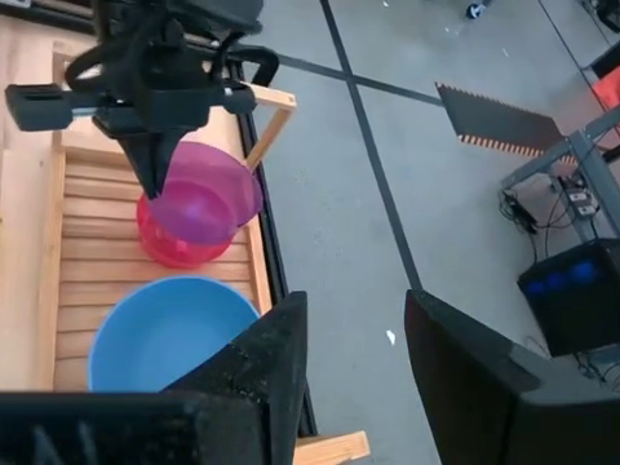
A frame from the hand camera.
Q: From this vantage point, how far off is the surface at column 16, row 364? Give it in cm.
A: About 40.0 cm.
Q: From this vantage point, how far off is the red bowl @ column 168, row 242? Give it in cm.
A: About 47.2 cm.
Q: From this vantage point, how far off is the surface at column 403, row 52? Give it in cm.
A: About 279.9 cm.
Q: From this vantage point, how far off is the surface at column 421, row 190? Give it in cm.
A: About 223.2 cm.
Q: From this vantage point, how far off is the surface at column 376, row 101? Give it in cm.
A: About 240.6 cm.
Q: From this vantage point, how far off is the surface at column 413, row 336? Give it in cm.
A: About 9.6 cm.
